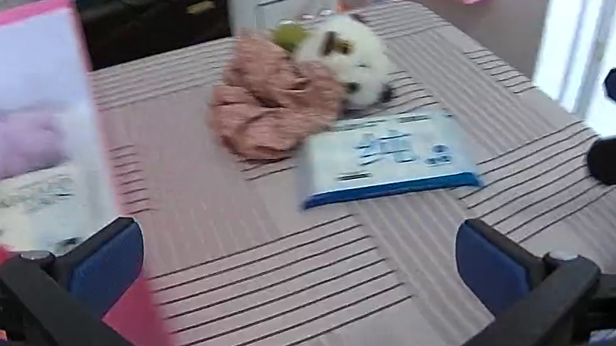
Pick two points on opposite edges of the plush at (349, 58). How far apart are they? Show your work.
Physical size ≈ 8.8 cm
Edges: (314, 26), (391, 97)
Size in the image = sqrt((391 - 314)^2 + (97 - 26)^2) = 105 px
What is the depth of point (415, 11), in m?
0.600
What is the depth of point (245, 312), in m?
0.291
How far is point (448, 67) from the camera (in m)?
0.497
